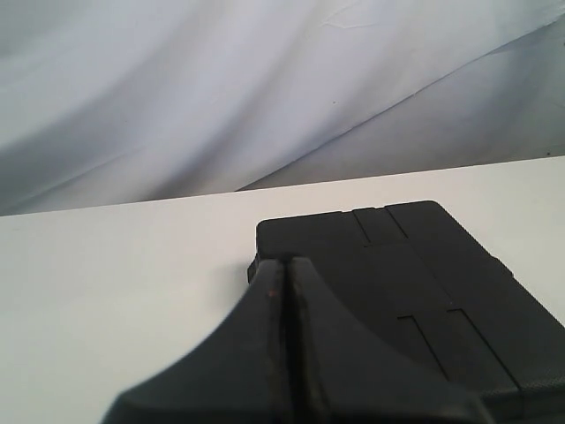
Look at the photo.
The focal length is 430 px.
Could you estimate how much farther the surface at (x=73, y=77) is from the camera than the surface at (x=212, y=303) in cm?
Looks like 39.1 cm.

What depth would a depth sensor at the camera report for the surface at (x=215, y=226) in cm?
I'd estimate 61.1 cm.

Is the surface at (x=30, y=391) less than 80 cm from the camera?
Yes

Pick the farther one: the surface at (x=461, y=334) or the surface at (x=401, y=180).
The surface at (x=401, y=180) lies farther out.

I'd like the distance from the camera to the surface at (x=244, y=92). (in cm)
It's 89.2 cm away.

Distance from the surface at (x=30, y=391) to the surface at (x=401, y=180) in cm?
It's about 55.0 cm.

